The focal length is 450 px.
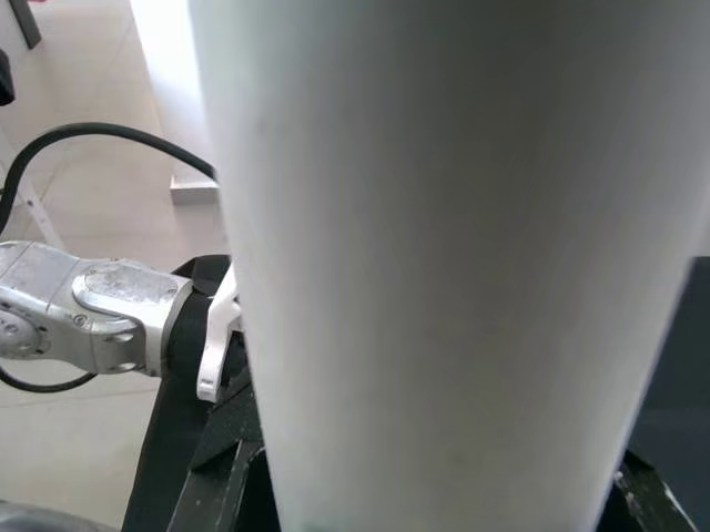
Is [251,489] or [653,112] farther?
[251,489]

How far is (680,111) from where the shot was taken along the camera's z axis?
0.04 m

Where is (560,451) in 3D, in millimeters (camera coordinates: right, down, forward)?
(23, 21, 51)

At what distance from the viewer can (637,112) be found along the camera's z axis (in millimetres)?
36

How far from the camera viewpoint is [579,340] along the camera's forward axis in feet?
0.14

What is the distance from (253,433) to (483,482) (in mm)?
32

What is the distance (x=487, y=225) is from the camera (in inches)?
1.51

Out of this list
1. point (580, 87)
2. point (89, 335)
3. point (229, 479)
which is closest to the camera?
point (580, 87)

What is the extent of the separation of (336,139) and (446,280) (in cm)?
1.6

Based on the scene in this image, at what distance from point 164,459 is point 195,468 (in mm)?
208

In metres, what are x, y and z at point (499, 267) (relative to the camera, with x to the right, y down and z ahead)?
(0.013, 0.000, 0.040)

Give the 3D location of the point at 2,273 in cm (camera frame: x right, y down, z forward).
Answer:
(-19.2, 0.5, 24.3)

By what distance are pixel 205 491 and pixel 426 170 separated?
52mm

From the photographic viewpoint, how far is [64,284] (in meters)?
0.25

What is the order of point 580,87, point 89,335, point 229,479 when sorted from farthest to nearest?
point 89,335 → point 229,479 → point 580,87

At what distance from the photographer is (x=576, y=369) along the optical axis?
0.150 feet

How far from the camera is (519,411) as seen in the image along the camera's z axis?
47 millimetres

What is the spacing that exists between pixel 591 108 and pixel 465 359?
0.081 feet

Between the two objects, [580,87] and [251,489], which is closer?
[580,87]

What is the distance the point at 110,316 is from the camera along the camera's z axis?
9.81 inches

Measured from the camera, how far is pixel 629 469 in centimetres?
6.4

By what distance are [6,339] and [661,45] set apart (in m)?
0.30
